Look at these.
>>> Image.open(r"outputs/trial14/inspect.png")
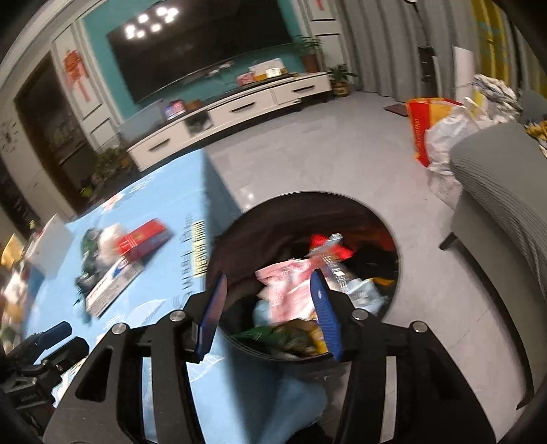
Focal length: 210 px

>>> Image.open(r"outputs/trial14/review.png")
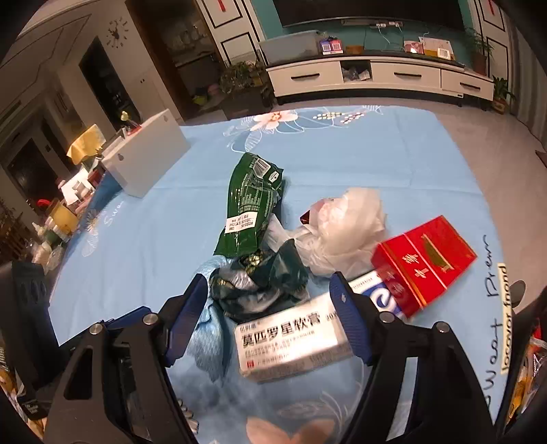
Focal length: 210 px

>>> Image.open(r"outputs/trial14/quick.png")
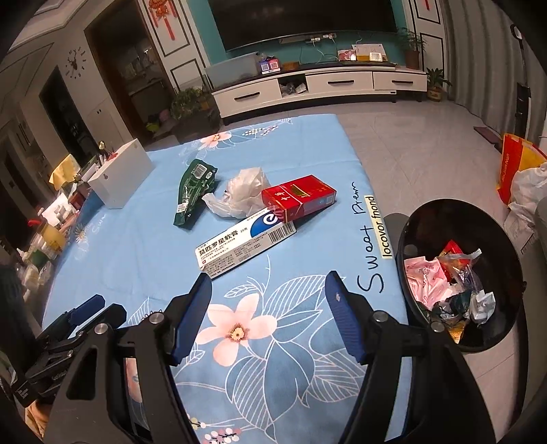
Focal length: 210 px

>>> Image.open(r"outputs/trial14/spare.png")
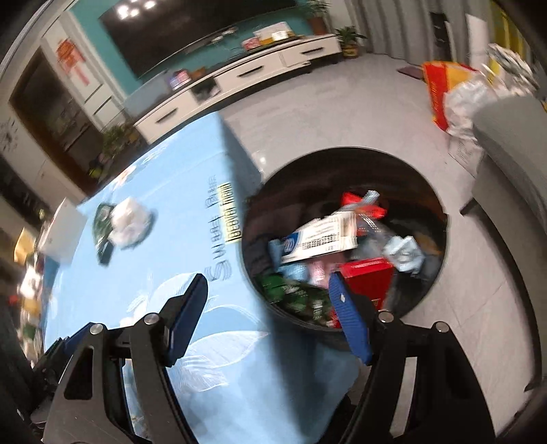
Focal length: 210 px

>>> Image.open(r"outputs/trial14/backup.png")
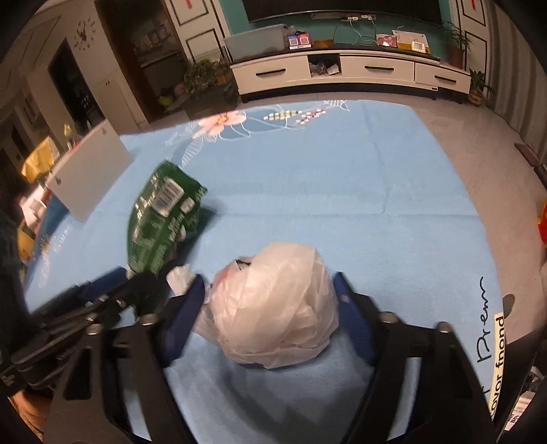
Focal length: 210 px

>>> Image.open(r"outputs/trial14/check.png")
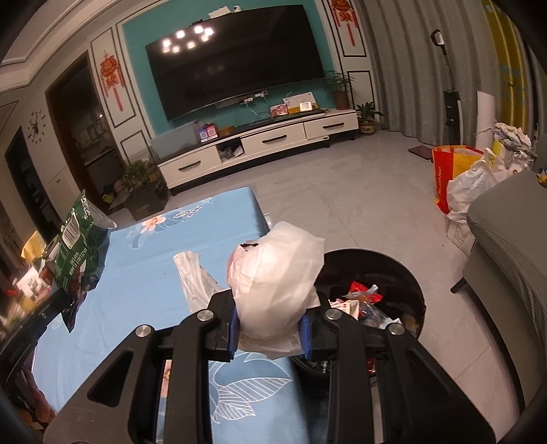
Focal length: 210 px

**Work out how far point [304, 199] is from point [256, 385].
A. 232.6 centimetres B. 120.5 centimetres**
B

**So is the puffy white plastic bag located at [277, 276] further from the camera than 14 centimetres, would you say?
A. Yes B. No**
B

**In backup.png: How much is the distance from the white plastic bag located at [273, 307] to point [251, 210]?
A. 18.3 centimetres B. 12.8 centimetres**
B

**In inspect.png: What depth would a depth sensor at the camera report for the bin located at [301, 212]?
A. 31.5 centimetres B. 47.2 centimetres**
A

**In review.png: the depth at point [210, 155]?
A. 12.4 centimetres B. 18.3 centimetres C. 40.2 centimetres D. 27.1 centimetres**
C

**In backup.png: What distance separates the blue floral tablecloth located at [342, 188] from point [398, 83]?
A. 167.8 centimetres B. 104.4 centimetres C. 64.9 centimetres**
A

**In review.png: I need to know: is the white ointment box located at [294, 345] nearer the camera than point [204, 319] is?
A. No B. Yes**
B

